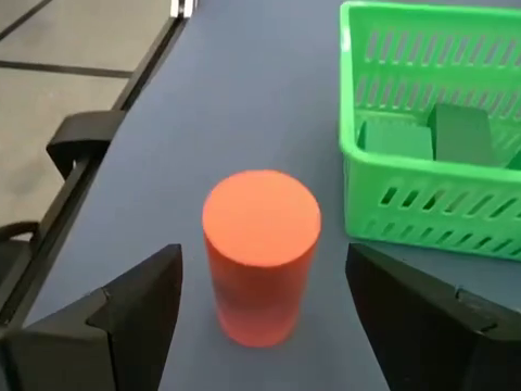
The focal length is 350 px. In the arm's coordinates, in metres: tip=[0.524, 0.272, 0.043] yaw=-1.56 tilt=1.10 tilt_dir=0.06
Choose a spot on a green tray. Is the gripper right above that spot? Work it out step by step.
Green tray: at (468, 181)
Going straight down, the gripper lands at: (263, 258)
Error right in the image ≈ 0.060 m
Error up in the image ≈ 0.012 m
Image right, in the arm's axes = (cos(yaw), sin(yaw)) = (cos(-1.56), sin(-1.56)) = (0.011, -1.000)
Image up, in the arm's axes = (-sin(yaw), cos(yaw)) = (1.000, 0.011)
Move = error right × image right + error up × image up = 0.060 × (0.011, -1.000) + 0.012 × (1.000, 0.011) = (0.013, -0.060) m
Target = tip + move = (0.524, 0.272) + (0.013, -0.060) = (0.537, 0.212) m
Length of the move = √(0.013² + (-0.060)²) = 0.061 m
Lined up (within 0.02 m)? 0.061 ≥ 0.02, so no
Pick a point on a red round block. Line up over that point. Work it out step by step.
Red round block: at (263, 252)
Going straight down, the gripper lands at: (263, 258)
Error right in the image ≈ 0.000 m
Error up in the image ≈ -0.015 m
Image right, in the arm's axes = (cos(yaw), sin(yaw)) = (cos(-1.56), sin(-1.56)) = (0.011, -1.000)
Image up, in the arm's axes = (-sin(yaw), cos(yaw)) = (1.000, 0.011)
Move = error right × image right + error up × image up = 0.000 × (0.011, -1.000) + (-0.015) × (1.000, 0.011) = (-0.015, 0.000) m
Target = tip + move = (0.524, 0.272) + (-0.015, 0.000) = (0.509, 0.272) m
Length of the move = √((-0.015)² + 0.000²) = 0.015 m
Already lined up (within 0.02 m)? 0.015 < 0.02, so yes
